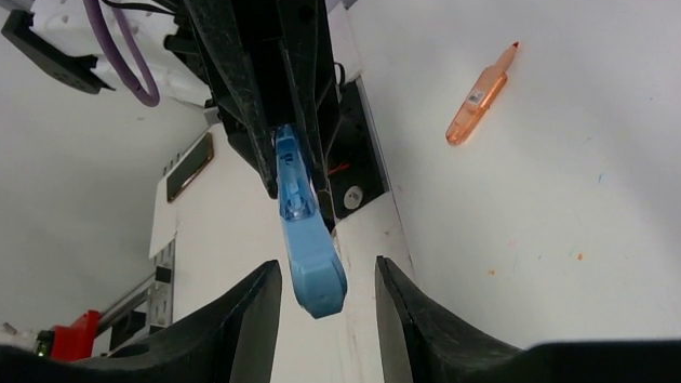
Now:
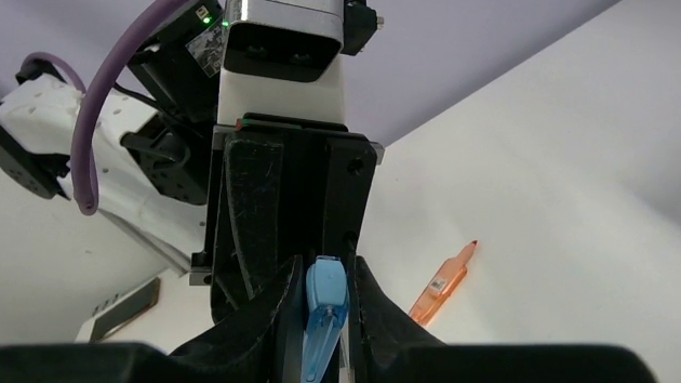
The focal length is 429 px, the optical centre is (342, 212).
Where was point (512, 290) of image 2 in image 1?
[556, 92]
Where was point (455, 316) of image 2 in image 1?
[495, 128]
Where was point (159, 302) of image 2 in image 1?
[215, 154]
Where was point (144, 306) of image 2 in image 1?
[204, 160]
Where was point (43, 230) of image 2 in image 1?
[94, 105]
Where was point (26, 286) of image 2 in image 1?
[99, 158]
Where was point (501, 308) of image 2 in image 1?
[543, 114]
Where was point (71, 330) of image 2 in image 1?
[150, 192]
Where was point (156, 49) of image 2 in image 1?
moved
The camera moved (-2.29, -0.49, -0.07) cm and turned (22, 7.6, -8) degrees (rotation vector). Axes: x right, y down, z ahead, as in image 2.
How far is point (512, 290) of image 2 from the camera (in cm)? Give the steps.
Same point in image 1: (556, 92)
Lens distortion: small
With the camera's turn undone = (556, 92) rotated by (-22, -7.6, 8) degrees = (488, 286)
Parallax in x = 488 - 512 = -24 px
Pixels from centre = 488 - 342 = 146 px
Depth = (focal length × move right - pixels from centre × move ahead) / parallax = (429 × (-2.29) - 146 × (-0.07)) / (-24) = (-982.41 - (-10.22)) / (-24) = -972.19 / (-24) = 40.5 cm
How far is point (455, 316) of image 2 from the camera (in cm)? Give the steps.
Same point in image 1: (495, 128)
Lens distortion: small
With the camera's turn undone = (495, 128) rotated by (-22, -7.6, 8) degrees = (432, 312)
Parallax in x = 432 - 455 = -23 px
Pixels from centre = 432 - 342 = 90 px
Depth = (focal length × move right - pixels from centre × move ahead) / parallax = (429 × (-2.29) - 90 × (-0.07)) / (-23) = (-982.41 - (-6.3)) / (-23) = -976.11 / (-23) = 42.4 cm
